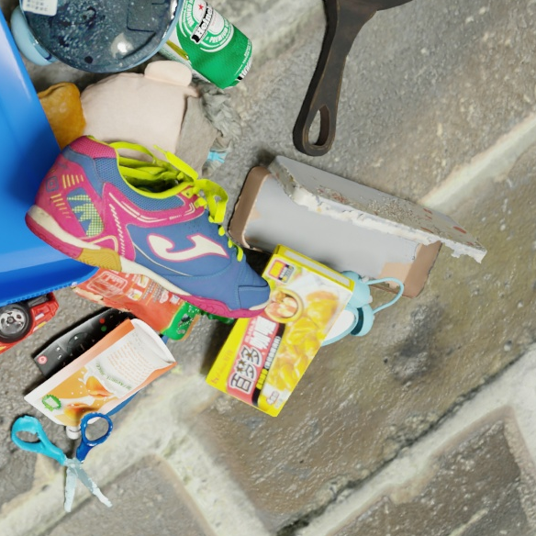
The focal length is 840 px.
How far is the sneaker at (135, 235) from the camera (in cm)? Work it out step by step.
Opposite edges: (35, 195), (269, 287)
Real size parallel to the image plane ≈ 18.6 cm
Size in pixels = √((269 - 35)² + (287 - 195)²) = 251 px
Distance from the camera = focal length · real size / size in pixels = 840 · 18.6 / 251 = 62.2 cm
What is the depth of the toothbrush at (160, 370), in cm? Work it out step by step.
Opposite edges: (156, 335), (111, 414)
Real size parallel to the image plane ≈ 8.3 cm
Size in pixels = √((156 - 111)² + (414 - 335)²) = 91 px
Distance from the camera = focal length · real size / size in pixels = 840 · 8.3 / 91 = 76.6 cm
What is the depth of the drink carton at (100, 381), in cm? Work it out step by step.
Opposite edges: (47, 418), (157, 334)
Real size parallel to the image plane ≈ 12.0 cm
Size in pixels = √((157 - 47)² + (418 - 334)²) = 138 px
Distance from the camera = focal length · real size / size in pixels = 840 · 12.0 / 138 = 73.0 cm
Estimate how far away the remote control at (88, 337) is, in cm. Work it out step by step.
Opposite edges: (37, 367), (118, 310)
Real size parallel to the image plane ≈ 8.7 cm
Size in pixels = √((118 - 37)² + (367 - 310)²) = 99 px
Distance from the camera = focal length · real size / size in pixels = 840 · 8.7 / 99 = 73.8 cm
